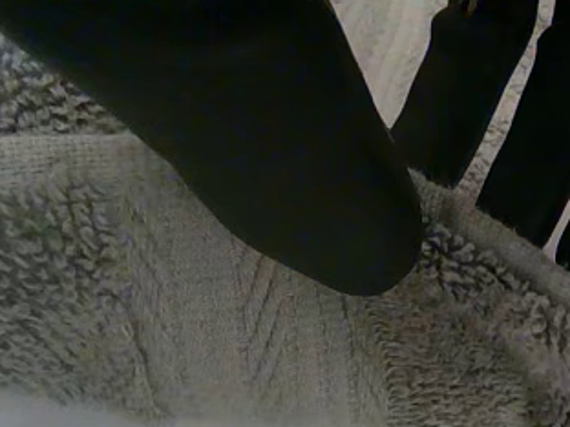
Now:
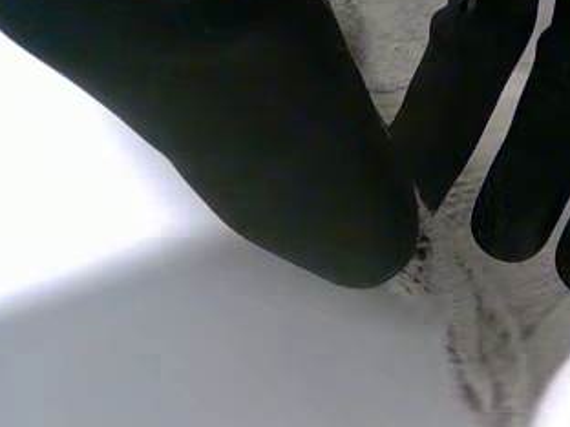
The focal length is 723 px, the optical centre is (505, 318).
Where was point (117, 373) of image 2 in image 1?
out of view
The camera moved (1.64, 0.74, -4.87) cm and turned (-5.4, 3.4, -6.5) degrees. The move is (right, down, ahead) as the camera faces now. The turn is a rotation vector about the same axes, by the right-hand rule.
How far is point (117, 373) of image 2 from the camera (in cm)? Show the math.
Match in image 1: out of view, so can't triangulate
Estimated depth ≈ 16.9 cm
